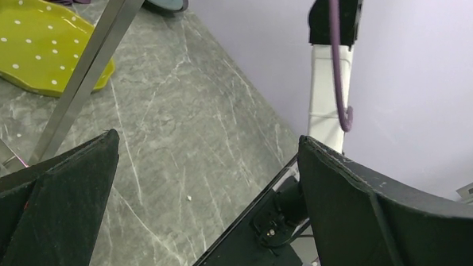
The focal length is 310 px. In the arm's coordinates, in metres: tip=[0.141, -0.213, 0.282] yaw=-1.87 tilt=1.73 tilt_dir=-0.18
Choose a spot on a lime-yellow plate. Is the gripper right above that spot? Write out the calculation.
Lime-yellow plate: pixel (34, 46)
Spot straight below the gripper: below the image
Offset right in the image ≈ -0.145 m
Offset up in the image ≈ 0.301 m
Image right, in the arm's axes = (cos(yaw), sin(yaw)) = (cos(-1.87), sin(-1.87)) = (-0.295, -0.956)
Image up, in the arm's axes = (-sin(yaw), cos(yaw)) = (0.956, -0.295)
Move = offset right × image right + offset up × image up = -0.145 × (-0.295, -0.956) + 0.301 × (0.956, -0.295) = (0.331, 0.050) m
Target = tip + move = (0.141, -0.213) + (0.331, 0.050) = (0.472, -0.163) m
Distance to move = √(0.331² + 0.050²) = 0.335 m
Lined up (within 0.02 m)? 0.335 ≥ 0.02, so no
